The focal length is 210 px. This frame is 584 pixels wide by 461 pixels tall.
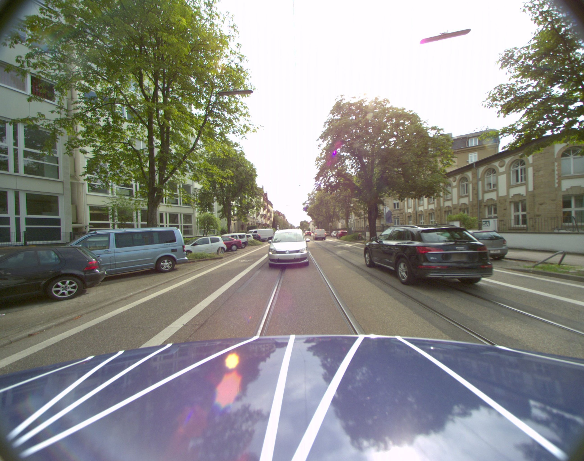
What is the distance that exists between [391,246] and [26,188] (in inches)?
725

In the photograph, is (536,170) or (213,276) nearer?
(213,276)

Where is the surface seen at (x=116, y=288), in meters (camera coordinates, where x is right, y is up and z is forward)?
(-6.02, -1.89, 6.99)

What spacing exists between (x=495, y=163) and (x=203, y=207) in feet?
93.2

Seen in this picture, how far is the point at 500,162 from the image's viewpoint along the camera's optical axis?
740 inches

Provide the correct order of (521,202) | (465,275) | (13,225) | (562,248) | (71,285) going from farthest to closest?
(521,202) > (13,225) > (562,248) > (71,285) > (465,275)

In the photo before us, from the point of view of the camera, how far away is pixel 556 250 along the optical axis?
10096 millimetres

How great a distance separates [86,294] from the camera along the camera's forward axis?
632 centimetres

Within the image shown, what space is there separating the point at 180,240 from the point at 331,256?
27.9ft

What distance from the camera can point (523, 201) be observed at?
17201 millimetres

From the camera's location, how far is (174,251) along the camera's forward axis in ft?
29.5

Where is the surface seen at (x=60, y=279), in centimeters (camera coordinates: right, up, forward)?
(-600, -120, 528)

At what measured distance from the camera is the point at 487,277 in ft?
12.2

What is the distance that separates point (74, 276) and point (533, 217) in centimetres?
2729

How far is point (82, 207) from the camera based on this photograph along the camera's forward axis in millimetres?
15965

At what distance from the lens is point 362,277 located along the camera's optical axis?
7.17 m

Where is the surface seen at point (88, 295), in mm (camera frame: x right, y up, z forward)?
(-6246, -1909, 6256)

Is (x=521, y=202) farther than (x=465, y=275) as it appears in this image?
Yes

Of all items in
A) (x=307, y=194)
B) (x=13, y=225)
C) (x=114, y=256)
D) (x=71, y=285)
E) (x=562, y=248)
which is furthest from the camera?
(x=307, y=194)

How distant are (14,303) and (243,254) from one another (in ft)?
40.3

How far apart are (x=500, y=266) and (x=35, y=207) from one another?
24.2m

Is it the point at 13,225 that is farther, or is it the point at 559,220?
the point at 559,220

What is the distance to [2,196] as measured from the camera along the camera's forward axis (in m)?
12.4
